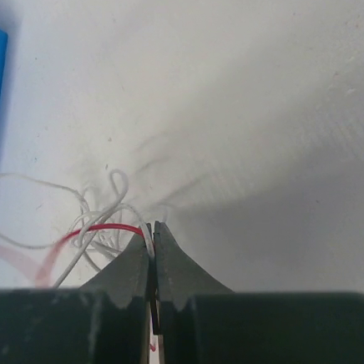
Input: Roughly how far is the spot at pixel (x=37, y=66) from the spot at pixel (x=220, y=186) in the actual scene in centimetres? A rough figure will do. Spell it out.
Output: sixteen centimetres
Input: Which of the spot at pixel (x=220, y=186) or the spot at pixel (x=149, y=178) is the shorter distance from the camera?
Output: the spot at pixel (x=220, y=186)
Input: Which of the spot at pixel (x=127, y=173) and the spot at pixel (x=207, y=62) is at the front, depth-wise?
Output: the spot at pixel (x=207, y=62)
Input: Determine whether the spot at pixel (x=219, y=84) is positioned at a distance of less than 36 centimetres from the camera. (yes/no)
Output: yes
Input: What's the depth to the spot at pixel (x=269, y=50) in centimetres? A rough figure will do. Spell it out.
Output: fourteen centimetres
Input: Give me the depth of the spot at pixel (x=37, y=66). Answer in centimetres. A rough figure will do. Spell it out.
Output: twenty-three centimetres
